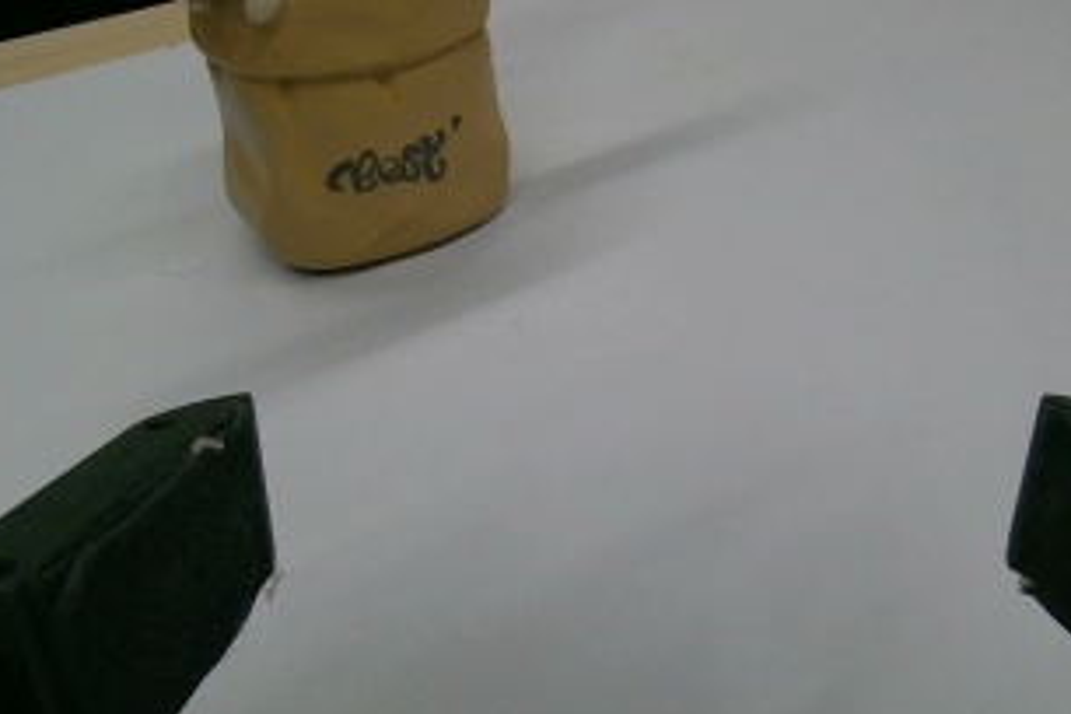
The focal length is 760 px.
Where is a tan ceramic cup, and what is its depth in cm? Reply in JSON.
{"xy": [355, 78], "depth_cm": 18.3}
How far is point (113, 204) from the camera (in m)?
0.250
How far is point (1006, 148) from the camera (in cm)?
25.5
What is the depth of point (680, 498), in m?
0.173
